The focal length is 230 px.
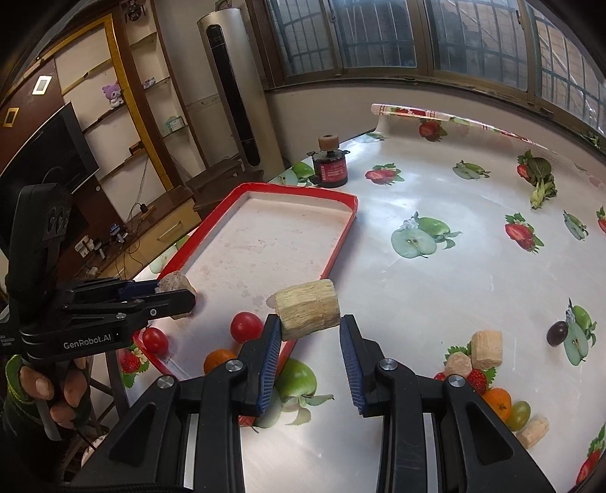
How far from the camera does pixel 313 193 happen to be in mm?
332

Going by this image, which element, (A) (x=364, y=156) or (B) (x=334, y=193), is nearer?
(B) (x=334, y=193)

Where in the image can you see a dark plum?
[557, 333]

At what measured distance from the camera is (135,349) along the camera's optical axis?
0.736ft

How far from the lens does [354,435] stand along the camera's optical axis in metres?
0.145

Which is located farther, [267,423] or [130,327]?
[267,423]

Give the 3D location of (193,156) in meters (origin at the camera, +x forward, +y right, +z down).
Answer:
(1.744, -1.023, -0.925)

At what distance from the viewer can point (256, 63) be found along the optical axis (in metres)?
1.396

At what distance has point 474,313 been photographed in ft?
0.621

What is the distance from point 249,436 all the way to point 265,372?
0.144 metres

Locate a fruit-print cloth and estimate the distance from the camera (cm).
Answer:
(455, 235), 26.2 cm

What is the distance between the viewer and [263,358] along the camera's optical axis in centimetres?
7.9

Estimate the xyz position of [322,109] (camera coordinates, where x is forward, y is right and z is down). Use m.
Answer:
(1.482, 0.099, -1.130)

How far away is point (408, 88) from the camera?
0.958 metres

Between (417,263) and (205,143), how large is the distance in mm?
2116

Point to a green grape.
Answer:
(518,413)

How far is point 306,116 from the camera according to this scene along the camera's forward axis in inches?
63.82

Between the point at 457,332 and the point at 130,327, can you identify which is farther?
the point at 457,332

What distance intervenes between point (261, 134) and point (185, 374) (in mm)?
1957

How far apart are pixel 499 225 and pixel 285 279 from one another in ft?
1.036
